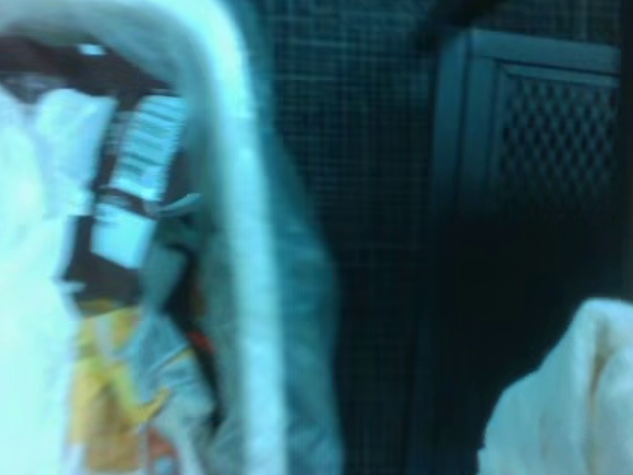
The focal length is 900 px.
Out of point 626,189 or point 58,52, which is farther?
point 58,52

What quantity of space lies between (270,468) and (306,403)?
0.094ft

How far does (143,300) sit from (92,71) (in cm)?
8.3

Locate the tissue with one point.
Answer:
[617, 444]

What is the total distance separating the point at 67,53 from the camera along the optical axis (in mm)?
324

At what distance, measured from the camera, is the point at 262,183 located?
29.7 centimetres

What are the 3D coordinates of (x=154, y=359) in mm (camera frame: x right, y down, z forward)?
(-58, 44, 328)

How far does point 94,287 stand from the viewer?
31.8cm

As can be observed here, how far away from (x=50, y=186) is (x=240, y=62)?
78mm

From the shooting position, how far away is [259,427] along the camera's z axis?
30.4 centimetres

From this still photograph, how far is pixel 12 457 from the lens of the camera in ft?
1.05

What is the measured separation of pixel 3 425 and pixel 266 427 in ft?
0.30

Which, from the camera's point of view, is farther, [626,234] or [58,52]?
[58,52]

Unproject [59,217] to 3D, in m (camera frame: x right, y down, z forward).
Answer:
(-0.088, -0.007, 0.313)

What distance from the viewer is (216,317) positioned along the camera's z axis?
0.32 metres

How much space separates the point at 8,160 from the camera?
31.1 centimetres

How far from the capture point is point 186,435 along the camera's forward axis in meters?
0.32
